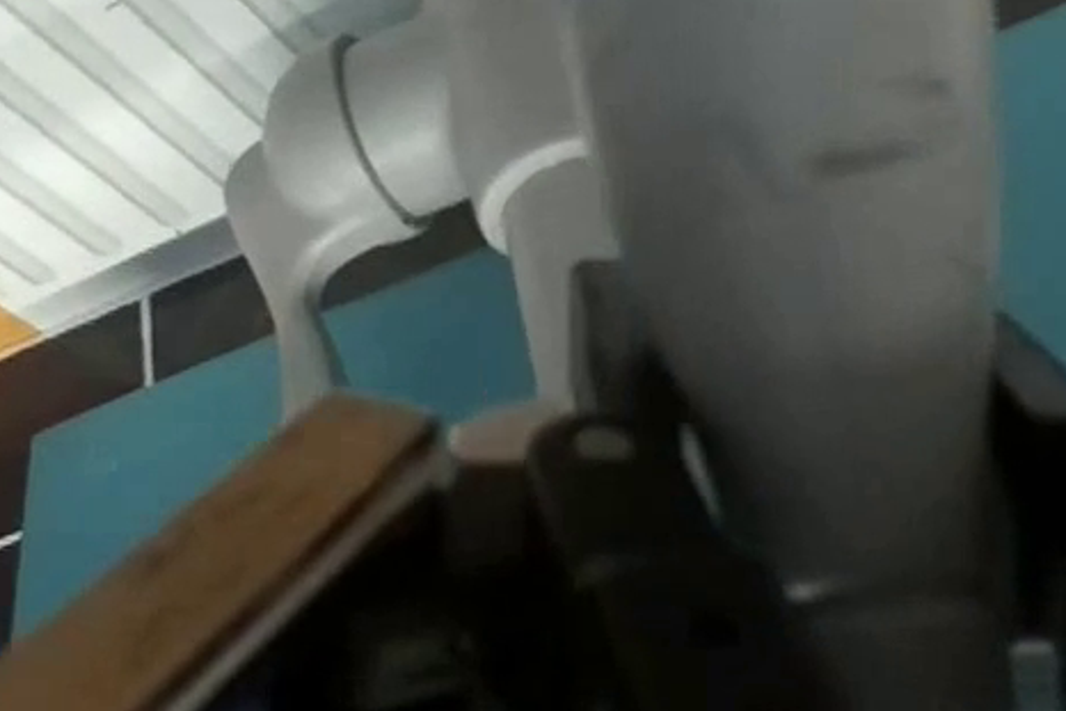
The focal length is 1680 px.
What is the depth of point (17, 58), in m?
0.332
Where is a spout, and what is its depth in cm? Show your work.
Location: (797, 120)
Opposite edges: (634, 312), (999, 302)
Size in pixels = sqrt((999 - 634)^2 + (312 - 302)^2) = 365 px
Physical size: about 3.2 cm
Distance = focal length * physical size / size in pixels = 1680 * 3.2 / 365 = 14.7 cm
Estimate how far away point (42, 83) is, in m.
0.338
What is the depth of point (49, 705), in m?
0.095
